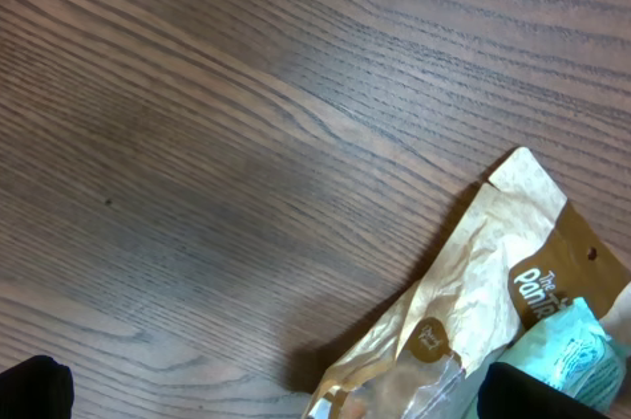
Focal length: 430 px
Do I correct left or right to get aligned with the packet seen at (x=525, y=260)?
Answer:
Right
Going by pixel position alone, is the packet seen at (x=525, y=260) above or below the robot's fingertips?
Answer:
Above
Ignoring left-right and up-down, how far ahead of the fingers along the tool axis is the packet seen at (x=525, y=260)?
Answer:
121 mm
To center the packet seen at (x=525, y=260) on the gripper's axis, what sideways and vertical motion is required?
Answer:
Right: 132 mm; down: 40 mm
